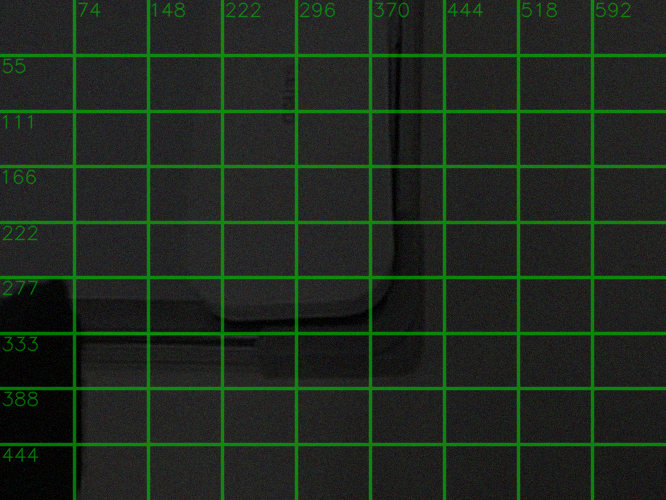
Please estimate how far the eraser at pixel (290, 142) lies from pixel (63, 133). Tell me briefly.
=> Looks like 9.5 centimeters.
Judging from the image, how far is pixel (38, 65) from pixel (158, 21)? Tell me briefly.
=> I get 4.6 centimeters.
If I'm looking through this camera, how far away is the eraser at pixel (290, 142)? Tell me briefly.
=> Close to 34.5 centimeters.
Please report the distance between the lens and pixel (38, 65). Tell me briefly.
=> Pixel (38, 65) sits about 41.1 centimeters away.
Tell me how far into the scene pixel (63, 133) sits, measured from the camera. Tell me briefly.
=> 39.6 centimeters or so.
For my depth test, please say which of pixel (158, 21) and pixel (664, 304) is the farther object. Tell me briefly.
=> I think pixel (158, 21).
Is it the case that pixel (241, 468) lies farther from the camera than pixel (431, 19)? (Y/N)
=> N
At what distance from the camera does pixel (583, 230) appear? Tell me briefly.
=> Somewhere near 36.8 centimeters.
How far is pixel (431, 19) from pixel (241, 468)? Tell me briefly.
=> About 17.7 centimeters, straight-line.
